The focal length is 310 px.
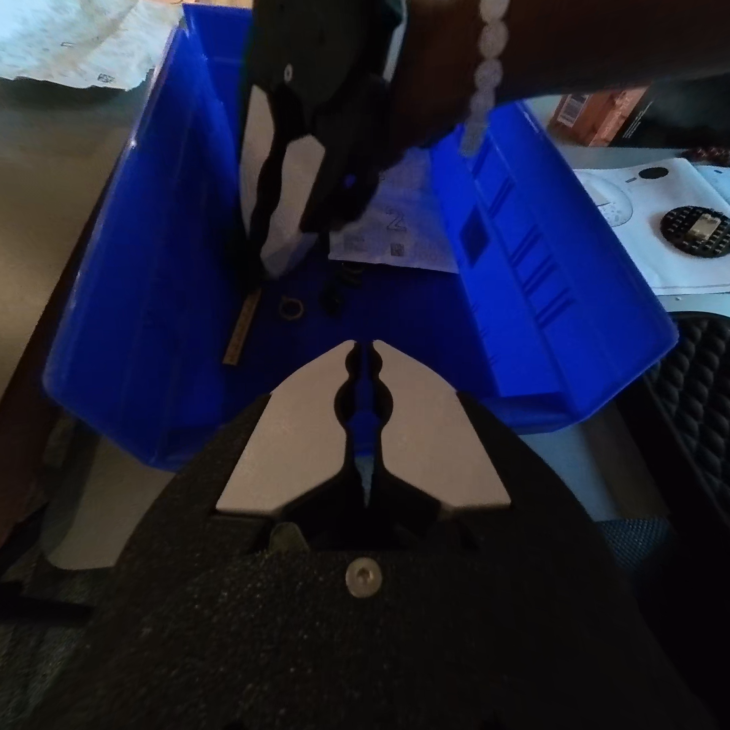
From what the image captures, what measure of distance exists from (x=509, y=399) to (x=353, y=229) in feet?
0.58

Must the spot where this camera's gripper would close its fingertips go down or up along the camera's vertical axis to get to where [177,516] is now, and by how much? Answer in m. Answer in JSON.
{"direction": "down", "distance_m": 0.040}

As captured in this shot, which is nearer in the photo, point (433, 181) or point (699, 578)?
point (699, 578)

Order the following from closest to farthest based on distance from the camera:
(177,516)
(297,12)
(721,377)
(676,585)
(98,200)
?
(177,516) → (297,12) → (676,585) → (721,377) → (98,200)

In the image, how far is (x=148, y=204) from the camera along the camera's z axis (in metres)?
0.15

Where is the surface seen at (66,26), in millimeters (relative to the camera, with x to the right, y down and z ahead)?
(-327, -371, 336)

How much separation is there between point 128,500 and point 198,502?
16.3 cm

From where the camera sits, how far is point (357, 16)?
0.11 m

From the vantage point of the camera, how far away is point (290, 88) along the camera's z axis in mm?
141

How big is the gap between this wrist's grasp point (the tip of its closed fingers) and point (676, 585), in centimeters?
22.8

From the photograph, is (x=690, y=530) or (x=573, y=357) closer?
(x=573, y=357)

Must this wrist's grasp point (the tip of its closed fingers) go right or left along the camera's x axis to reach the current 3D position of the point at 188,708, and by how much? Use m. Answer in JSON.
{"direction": "left", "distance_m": 0.022}

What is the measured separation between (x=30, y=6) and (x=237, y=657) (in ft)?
2.02

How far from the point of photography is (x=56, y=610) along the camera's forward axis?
0.35 metres

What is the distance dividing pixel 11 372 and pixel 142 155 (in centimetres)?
13.8

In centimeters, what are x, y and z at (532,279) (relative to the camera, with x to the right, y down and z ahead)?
(10.0, -5.1, 18.3)

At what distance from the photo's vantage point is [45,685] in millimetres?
626

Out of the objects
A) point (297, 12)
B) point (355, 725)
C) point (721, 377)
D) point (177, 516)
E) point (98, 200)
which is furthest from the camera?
point (98, 200)

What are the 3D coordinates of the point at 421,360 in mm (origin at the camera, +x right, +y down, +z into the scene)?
(41, -3, 223)

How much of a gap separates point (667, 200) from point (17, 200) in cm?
57.9

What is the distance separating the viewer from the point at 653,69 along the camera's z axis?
0.13 metres

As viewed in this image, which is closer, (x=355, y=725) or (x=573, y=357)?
(x=355, y=725)

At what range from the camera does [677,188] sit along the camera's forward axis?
320 millimetres

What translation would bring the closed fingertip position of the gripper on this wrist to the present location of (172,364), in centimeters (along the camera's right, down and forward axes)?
(-9.5, 0.8, 0.7)

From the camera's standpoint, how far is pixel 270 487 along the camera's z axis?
6.8cm

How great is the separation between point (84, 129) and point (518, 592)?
1.417 ft

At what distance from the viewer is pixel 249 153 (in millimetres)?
174
